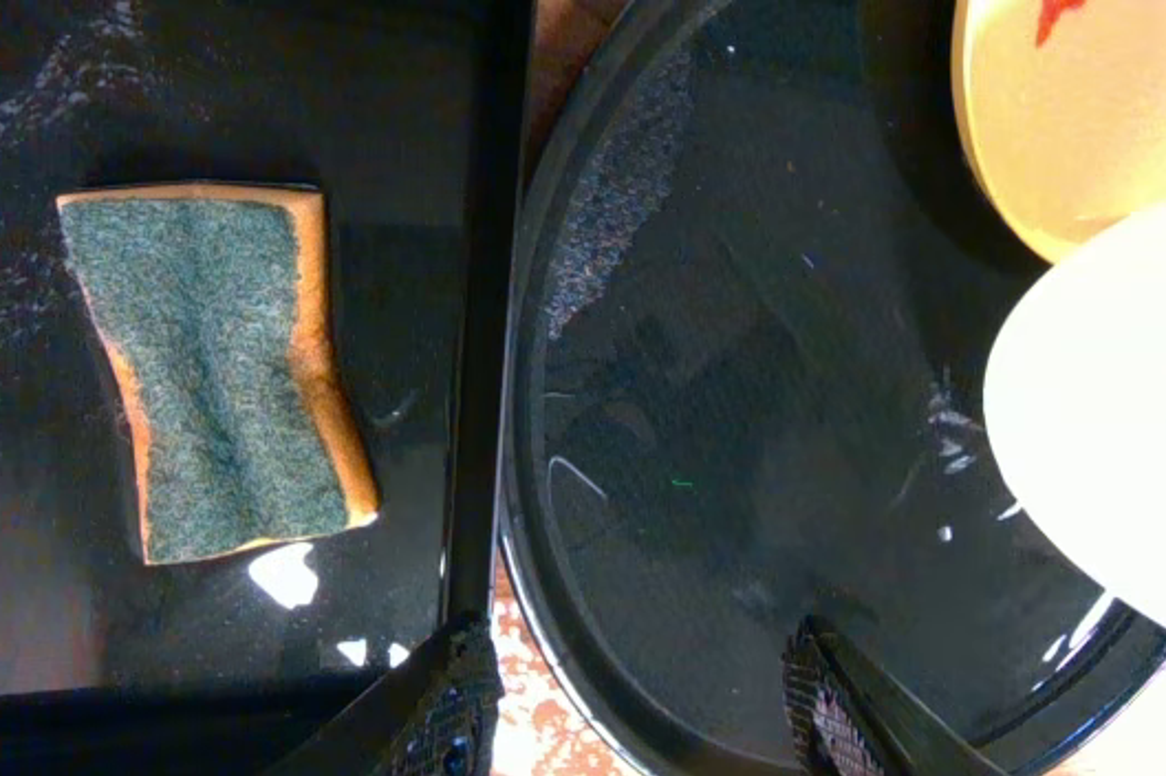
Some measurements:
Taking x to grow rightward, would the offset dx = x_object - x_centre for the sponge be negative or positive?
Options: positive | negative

negative

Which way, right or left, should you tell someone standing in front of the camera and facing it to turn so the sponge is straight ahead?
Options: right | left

right

